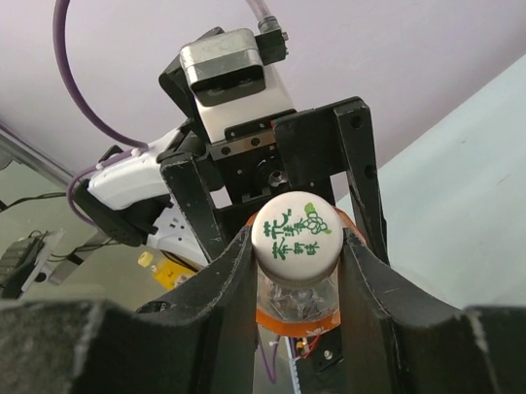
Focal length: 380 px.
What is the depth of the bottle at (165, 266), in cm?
77.5
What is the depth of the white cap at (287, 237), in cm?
12.2
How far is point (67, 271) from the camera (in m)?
0.852
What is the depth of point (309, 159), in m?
0.253
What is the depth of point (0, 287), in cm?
65.1
